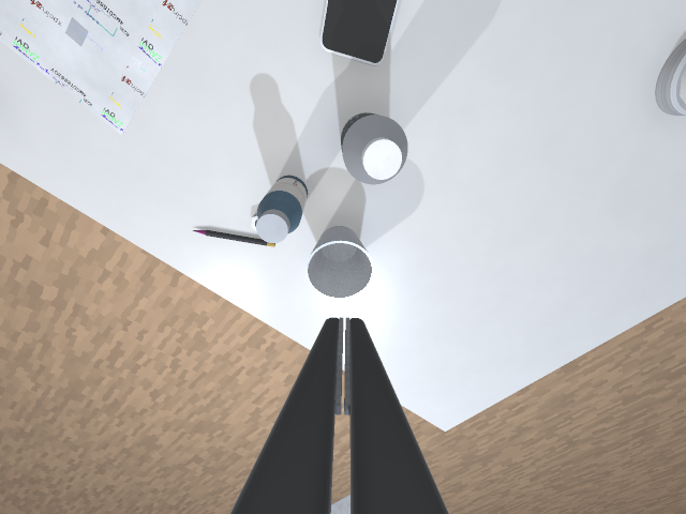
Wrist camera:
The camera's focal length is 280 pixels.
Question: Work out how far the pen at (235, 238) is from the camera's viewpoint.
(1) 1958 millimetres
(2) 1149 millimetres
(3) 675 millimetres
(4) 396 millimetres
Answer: (4)

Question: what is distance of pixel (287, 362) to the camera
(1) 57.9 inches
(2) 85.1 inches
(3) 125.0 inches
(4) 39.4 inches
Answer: (1)

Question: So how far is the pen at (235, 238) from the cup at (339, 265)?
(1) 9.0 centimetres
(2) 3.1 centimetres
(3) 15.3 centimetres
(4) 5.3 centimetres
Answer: (3)

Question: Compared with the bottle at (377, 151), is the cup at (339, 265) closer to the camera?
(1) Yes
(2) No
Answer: (2)

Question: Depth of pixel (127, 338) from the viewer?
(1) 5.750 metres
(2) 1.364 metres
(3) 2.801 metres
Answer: (2)

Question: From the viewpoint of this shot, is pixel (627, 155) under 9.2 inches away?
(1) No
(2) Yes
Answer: (1)

